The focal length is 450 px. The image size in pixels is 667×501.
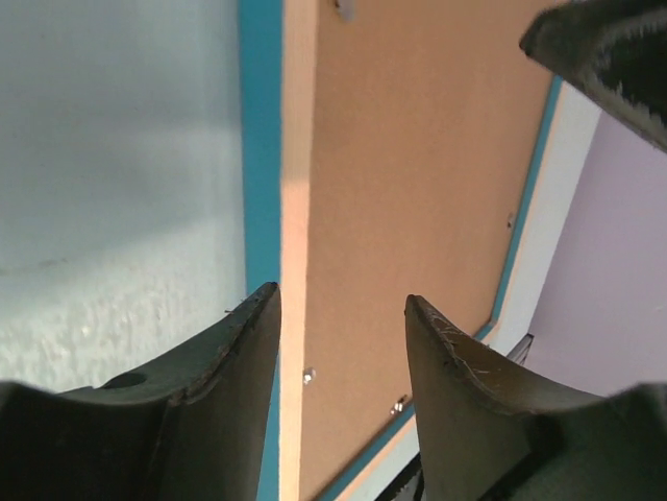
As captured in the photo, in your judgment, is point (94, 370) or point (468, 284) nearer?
point (94, 370)

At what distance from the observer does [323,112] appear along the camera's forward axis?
0.177 metres

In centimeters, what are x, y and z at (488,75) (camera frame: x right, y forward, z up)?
(10.0, 28.4, 11.2)

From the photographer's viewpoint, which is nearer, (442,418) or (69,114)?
(442,418)

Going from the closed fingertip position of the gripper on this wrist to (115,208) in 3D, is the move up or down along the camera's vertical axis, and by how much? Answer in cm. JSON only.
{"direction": "up", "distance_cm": 3.1}

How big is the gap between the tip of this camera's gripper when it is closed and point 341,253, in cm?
7.2

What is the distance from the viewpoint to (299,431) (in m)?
0.230

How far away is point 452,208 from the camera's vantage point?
308 millimetres

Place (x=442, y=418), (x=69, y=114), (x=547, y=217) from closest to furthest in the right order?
1. (x=442, y=418)
2. (x=69, y=114)
3. (x=547, y=217)

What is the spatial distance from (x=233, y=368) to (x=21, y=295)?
72mm

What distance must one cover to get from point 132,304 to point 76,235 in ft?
0.102

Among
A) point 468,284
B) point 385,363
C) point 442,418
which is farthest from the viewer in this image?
point 468,284

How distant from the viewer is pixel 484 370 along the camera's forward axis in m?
0.082

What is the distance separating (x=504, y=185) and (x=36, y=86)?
1.137 ft

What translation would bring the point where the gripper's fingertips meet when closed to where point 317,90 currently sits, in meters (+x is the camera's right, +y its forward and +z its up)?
(-0.009, 0.021, 0.079)

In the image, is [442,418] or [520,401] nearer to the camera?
[520,401]

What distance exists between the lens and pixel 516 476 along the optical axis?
5.6 centimetres

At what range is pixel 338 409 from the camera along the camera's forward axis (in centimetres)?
27.4

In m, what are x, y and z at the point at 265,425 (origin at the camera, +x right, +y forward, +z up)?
(-0.018, 0.123, -0.048)

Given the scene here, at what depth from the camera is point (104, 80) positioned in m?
0.119

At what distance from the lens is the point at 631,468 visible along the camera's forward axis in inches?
1.36

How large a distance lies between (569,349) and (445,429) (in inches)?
31.87

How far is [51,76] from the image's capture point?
110mm

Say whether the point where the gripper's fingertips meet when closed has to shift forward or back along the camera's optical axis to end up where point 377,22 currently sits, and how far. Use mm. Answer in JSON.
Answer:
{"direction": "forward", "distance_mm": 35}

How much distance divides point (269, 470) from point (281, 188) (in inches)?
5.94

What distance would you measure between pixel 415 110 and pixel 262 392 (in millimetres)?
169

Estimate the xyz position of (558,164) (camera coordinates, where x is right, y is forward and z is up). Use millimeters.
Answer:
(270, 527, 103)
